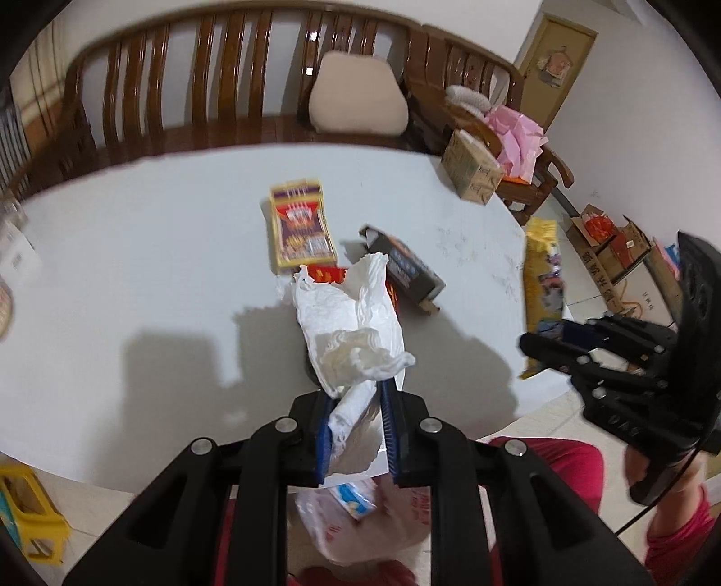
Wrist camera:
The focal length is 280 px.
(1) What's the camera-distance offset of the surface at (x=479, y=371) beyond the surface at (x=342, y=378), in meters? Digits only.
Solution: 0.151
(2) the depth at the table at (x=135, y=235), in meters? Digits only.
Solution: 0.251
(3) Estimate the depth separation of the surface at (x=576, y=253) relative to the surface at (x=449, y=307). [meters] Digits only.
Solution: 1.254
(4) I'm trying to figure out how much farther back the surface at (x=503, y=94) is than the surface at (x=473, y=473). Any idea, in meters? Digits only.
Solution: 1.031
(5) Depth estimate for the surface at (x=306, y=98), please. [meters] Digits only.
Solution: 0.876
